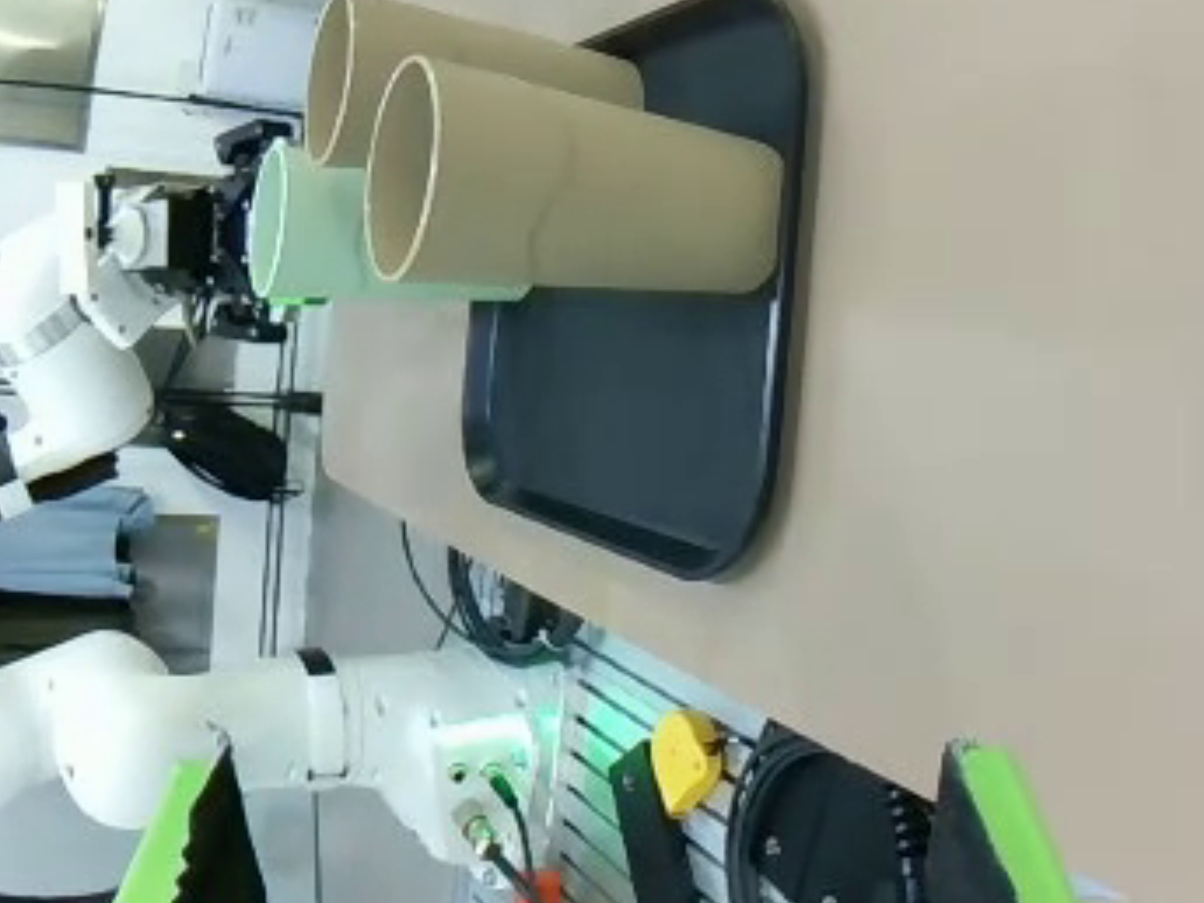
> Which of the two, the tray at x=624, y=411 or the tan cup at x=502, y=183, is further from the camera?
the tray
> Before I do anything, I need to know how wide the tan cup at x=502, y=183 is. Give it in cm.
around 7.1 centimetres
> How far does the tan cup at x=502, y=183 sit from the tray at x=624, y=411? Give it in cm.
around 21.2 centimetres
